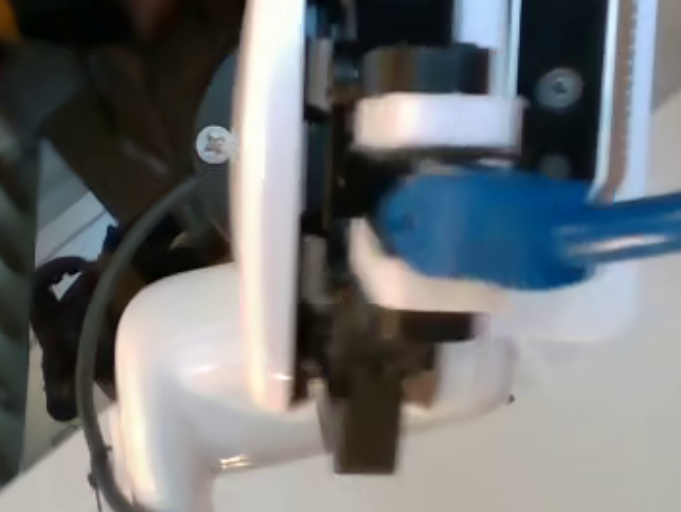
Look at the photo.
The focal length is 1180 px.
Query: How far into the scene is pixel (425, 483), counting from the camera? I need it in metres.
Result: 1.704 m
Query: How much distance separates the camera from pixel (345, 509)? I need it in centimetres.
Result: 170.2 cm
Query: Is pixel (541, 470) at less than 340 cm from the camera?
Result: yes
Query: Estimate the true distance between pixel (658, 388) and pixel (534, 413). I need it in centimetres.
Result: 18.0 cm
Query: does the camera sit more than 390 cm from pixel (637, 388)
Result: no
